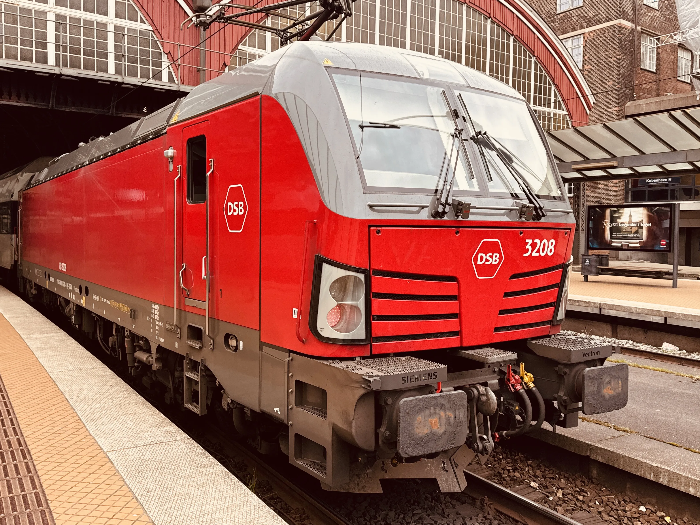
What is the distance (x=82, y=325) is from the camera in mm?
9398

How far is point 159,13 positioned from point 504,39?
16.5 metres

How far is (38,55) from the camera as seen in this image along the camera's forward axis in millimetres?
18724

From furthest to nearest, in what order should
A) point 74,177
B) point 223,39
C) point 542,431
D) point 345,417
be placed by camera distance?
point 223,39 → point 74,177 → point 542,431 → point 345,417

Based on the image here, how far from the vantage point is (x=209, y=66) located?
21984mm

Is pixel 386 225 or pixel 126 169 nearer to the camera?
pixel 386 225

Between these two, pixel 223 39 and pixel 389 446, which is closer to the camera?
pixel 389 446

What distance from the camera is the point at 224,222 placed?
4.76 m

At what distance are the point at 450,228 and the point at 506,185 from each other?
0.79 meters

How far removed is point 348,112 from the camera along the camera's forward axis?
4019mm

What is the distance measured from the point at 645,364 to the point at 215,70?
17529mm

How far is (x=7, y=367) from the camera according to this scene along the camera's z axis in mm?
7420

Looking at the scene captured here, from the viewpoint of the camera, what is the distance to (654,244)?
15893 millimetres

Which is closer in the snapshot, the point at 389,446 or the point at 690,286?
the point at 389,446

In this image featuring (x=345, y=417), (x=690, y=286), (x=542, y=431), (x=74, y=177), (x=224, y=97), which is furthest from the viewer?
(x=690, y=286)

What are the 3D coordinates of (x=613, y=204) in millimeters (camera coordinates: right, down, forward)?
(7244, -1609, 17643)

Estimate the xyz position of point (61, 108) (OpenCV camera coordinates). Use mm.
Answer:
(-8695, -4650, 18477)

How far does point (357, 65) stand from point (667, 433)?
441 cm

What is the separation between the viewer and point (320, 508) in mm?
4687

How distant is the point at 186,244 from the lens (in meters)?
5.36

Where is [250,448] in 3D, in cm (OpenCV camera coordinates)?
(-93, 173, 587)

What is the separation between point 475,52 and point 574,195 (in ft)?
26.4

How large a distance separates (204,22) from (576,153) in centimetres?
907
